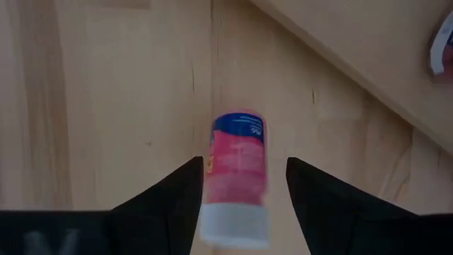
Relative to the jaws and in their own frame, the pink bottle is 0.7 centimeters left, 2.3 centimeters down and 0.8 centimeters back.
